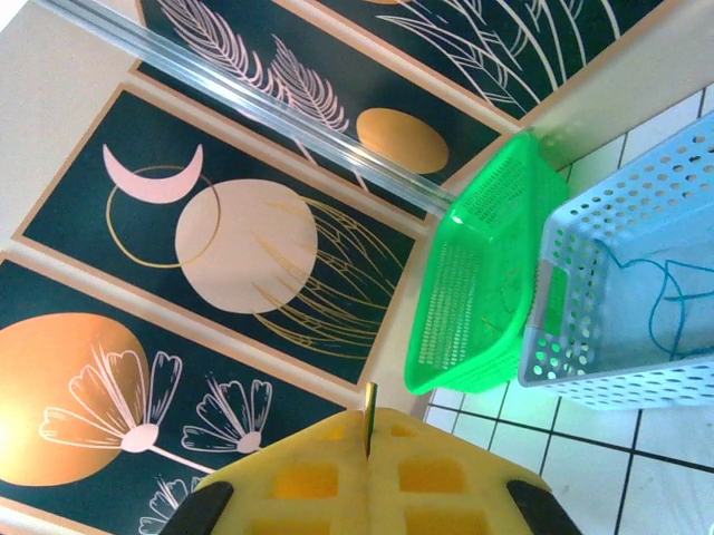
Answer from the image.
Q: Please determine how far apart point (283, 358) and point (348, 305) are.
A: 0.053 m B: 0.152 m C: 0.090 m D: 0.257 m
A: B
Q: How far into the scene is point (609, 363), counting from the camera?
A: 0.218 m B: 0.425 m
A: B
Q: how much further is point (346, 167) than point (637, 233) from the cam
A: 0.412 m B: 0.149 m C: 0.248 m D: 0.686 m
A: A
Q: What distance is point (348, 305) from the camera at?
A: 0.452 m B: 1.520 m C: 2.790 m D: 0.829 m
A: D
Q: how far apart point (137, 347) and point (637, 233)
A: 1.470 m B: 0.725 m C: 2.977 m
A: B
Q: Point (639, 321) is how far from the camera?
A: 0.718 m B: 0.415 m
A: B
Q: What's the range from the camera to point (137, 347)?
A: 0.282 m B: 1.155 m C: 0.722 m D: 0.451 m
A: C
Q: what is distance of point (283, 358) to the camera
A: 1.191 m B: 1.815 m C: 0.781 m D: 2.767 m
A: C
